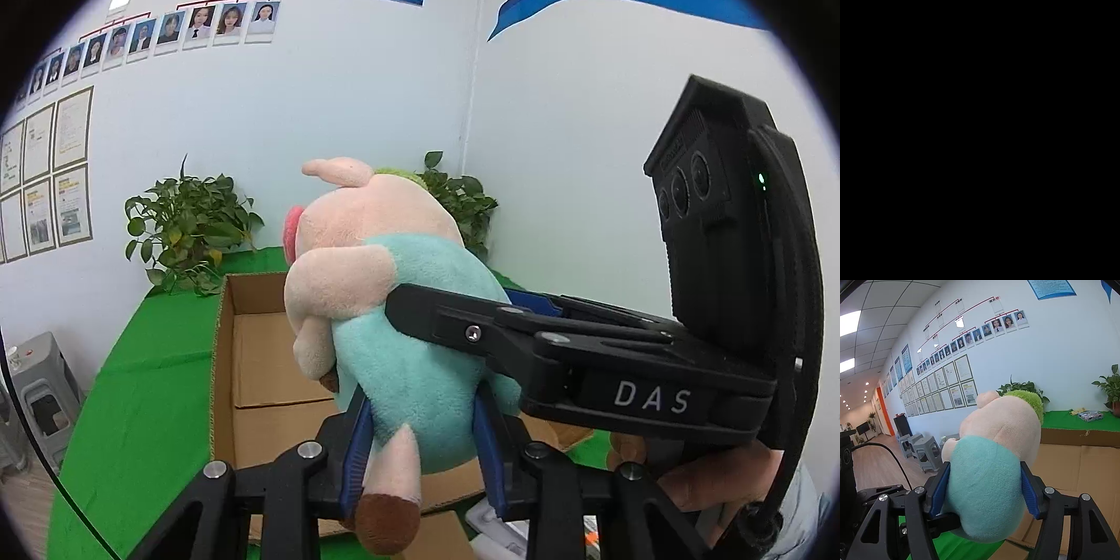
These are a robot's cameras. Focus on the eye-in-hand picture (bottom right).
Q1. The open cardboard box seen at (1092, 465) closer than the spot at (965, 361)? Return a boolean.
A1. True

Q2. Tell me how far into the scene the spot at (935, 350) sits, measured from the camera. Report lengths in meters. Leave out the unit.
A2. 1.933

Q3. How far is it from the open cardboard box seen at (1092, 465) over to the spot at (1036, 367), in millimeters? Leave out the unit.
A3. 1063

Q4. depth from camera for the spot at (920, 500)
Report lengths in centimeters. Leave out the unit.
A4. 6.6

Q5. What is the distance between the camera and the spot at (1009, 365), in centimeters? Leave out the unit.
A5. 131.4

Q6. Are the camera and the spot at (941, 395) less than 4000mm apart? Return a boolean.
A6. True

